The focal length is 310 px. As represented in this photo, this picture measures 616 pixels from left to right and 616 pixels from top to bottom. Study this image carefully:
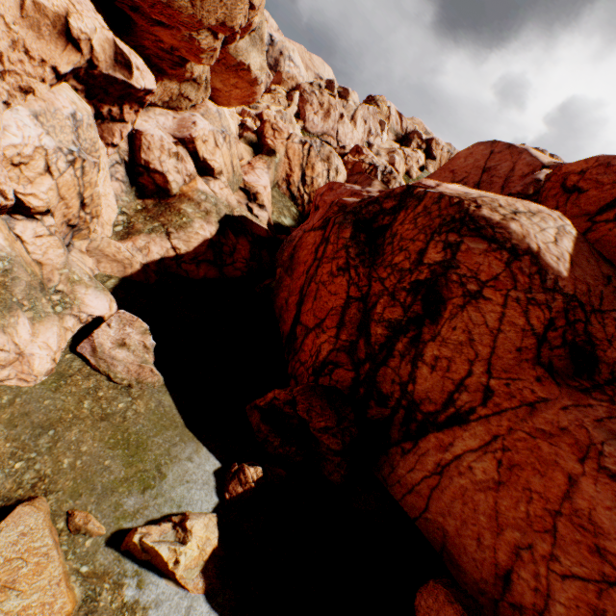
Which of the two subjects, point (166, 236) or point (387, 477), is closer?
point (387, 477)

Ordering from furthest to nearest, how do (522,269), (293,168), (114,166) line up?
(293,168), (114,166), (522,269)

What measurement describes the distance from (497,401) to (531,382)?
4.40 feet

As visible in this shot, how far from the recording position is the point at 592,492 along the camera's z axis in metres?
9.21

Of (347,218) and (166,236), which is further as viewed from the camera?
(166,236)

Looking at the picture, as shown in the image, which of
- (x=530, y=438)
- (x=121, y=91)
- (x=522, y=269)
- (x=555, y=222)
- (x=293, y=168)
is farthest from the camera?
(x=293, y=168)

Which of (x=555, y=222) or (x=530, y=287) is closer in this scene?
(x=530, y=287)

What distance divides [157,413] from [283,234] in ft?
72.7

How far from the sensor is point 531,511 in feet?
32.4

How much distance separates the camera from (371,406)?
522 inches

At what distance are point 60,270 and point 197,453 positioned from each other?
9089 millimetres

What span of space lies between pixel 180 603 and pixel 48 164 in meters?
14.3

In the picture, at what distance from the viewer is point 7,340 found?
10.1m

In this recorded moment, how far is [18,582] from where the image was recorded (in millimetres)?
6586

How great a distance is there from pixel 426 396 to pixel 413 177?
58.9 m

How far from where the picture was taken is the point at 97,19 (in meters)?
11.6

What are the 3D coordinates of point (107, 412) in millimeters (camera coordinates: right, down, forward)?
(-7065, 3677, 10844)

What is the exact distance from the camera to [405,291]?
12.6 m

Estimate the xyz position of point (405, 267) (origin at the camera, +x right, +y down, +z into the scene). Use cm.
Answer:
(405, -169, 1276)

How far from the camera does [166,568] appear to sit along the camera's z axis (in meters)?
8.09

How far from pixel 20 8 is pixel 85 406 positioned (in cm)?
1228

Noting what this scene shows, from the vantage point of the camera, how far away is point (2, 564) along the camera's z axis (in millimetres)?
6652

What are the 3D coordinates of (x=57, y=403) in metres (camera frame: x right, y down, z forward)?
(-8.41, 3.21, 10.34)
